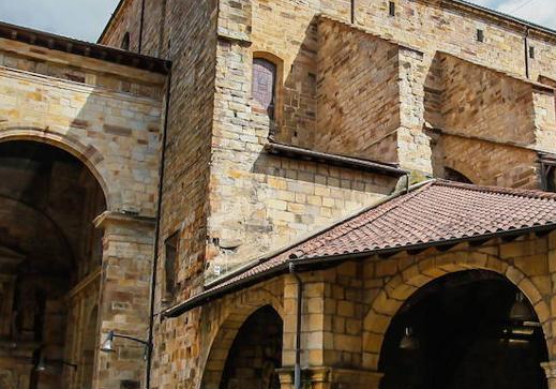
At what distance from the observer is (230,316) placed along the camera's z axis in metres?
14.6

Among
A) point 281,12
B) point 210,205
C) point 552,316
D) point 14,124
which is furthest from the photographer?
point 281,12

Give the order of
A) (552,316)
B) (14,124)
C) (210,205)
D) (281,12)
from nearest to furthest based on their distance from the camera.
(552,316), (210,205), (14,124), (281,12)

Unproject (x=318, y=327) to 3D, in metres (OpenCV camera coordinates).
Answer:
(0.62, 2.00, 11.26)

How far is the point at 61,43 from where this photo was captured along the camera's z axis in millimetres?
20035

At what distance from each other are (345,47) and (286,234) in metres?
7.19

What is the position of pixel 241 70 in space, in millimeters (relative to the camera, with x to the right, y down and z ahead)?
(-766, -2798, 17696)

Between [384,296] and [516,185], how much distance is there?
24.2 ft

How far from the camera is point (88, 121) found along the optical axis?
20.0 m

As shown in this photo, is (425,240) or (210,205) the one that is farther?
(210,205)

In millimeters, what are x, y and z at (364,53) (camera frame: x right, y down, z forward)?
(2375, -3788, 20497)

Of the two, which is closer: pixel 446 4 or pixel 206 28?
pixel 206 28

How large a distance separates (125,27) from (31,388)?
12832mm

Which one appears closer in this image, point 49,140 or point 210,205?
point 210,205

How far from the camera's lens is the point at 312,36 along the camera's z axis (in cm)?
2358

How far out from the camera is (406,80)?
1849cm

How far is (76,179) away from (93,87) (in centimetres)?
674

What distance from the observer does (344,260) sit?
1112 centimetres

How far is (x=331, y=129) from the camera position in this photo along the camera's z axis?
859 inches

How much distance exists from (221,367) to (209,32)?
7.89 metres

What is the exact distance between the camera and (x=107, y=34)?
28598mm

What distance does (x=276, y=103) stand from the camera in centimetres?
2265

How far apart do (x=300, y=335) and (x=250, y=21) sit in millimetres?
9439
